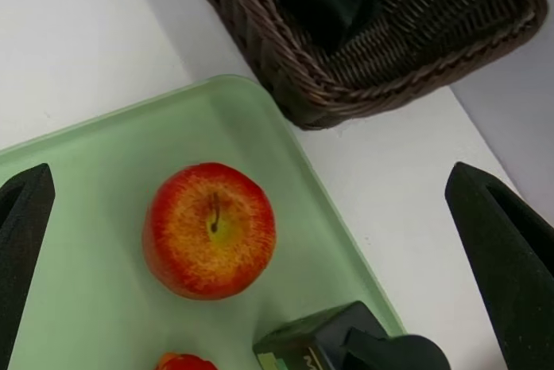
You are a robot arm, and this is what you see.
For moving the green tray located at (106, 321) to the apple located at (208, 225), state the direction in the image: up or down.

up

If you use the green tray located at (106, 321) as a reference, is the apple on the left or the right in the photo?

right

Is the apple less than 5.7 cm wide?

no

